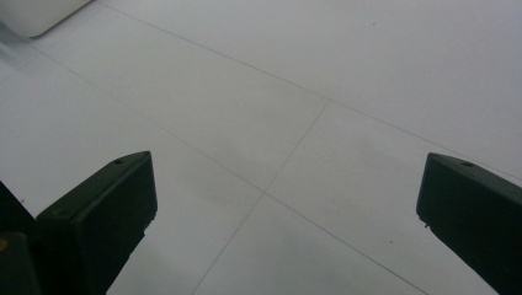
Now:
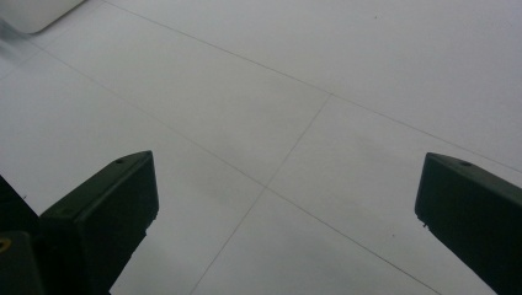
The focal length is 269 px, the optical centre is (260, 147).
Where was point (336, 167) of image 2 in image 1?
[335, 173]
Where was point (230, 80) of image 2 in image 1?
[230, 85]
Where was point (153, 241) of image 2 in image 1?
[151, 245]
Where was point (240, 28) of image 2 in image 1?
[240, 34]
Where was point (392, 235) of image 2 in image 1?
[390, 241]
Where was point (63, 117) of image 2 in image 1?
[62, 120]
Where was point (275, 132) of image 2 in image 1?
[274, 137]
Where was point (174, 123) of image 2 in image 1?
[173, 127]
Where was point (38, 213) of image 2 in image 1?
[35, 214]
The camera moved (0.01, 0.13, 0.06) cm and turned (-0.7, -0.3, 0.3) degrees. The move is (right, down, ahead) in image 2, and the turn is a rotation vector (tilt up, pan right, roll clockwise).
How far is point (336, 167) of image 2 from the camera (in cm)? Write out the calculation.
Same point in image 1: (335, 173)
Lens distortion: small
Without the rotation = (335, 173) rotated by (0.7, 0.3, -0.3) degrees = (337, 169)
Shift in y = 169 − 167 = 2 px, too small to triangulate
Estimated depth ≈ 18.4 cm
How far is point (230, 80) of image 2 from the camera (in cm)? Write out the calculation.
Same point in image 1: (230, 85)
Lens distortion: small
Without the rotation = (230, 85) rotated by (0.7, 0.3, -0.3) degrees = (231, 82)
Shift in y = 82 − 80 = 2 px, too small to triangulate
Estimated depth ≈ 23.6 cm
